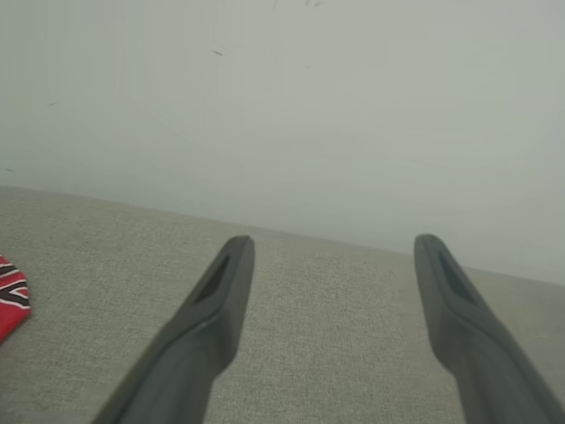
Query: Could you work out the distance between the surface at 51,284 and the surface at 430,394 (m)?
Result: Somewhere around 0.299 m.
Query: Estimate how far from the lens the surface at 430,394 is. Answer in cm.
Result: Depth: 28.7 cm.
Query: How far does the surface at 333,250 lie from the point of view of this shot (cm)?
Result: It's roughly 46.6 cm from the lens.
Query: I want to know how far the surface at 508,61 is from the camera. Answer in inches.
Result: 21.1 in, roughly.
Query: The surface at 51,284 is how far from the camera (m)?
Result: I'd estimate 0.333 m.
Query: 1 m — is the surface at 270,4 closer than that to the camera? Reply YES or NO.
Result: YES
